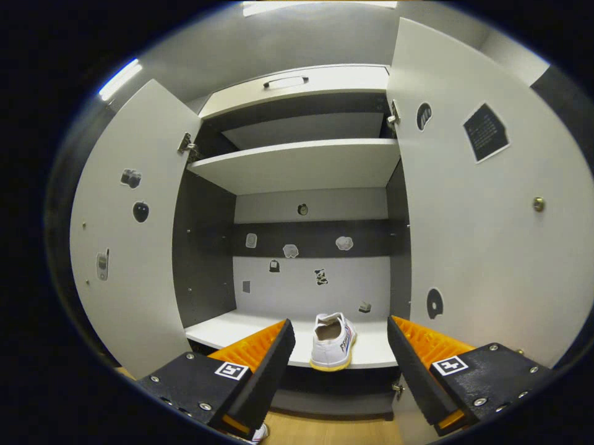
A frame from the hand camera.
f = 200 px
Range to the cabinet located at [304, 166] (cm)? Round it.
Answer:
43 cm
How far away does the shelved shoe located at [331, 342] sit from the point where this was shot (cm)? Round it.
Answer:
24 cm
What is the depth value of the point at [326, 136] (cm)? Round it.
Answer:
54 cm
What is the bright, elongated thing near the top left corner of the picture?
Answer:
A ceiling light
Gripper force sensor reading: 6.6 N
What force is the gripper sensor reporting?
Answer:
6.6 N
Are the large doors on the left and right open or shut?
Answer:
Open
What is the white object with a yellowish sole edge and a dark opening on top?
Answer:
It is a white shoe.
